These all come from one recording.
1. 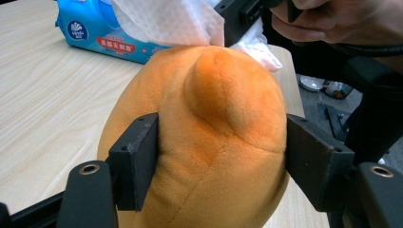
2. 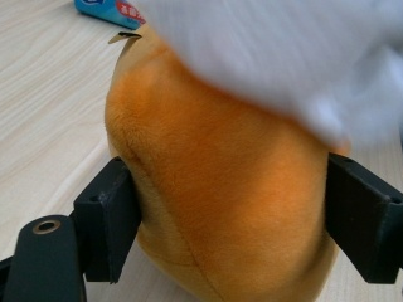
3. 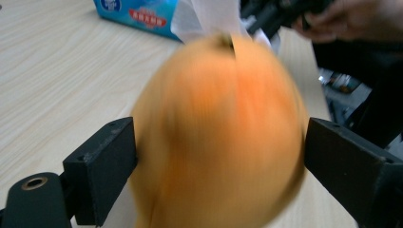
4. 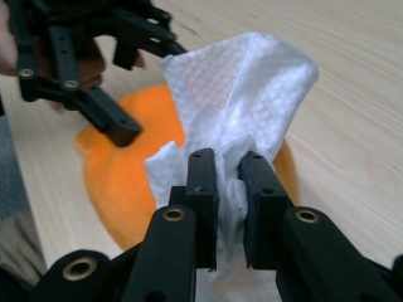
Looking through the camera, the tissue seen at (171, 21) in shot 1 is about 3.9 inches away.
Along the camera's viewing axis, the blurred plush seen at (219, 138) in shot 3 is 3.1 inches out.
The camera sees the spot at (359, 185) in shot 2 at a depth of 3.0 inches.
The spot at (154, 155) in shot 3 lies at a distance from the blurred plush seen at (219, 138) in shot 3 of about 1.2 inches.
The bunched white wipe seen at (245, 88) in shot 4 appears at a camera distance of 4.5 inches.
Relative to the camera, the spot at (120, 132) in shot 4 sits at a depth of 5.7 inches.
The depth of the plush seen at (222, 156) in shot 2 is 2.8 inches.
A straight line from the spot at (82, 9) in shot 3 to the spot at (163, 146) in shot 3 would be 14.8 inches long.
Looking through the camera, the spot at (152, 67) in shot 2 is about 3.1 inches away.
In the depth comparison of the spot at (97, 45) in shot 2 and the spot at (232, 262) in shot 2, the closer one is the spot at (232, 262) in shot 2.
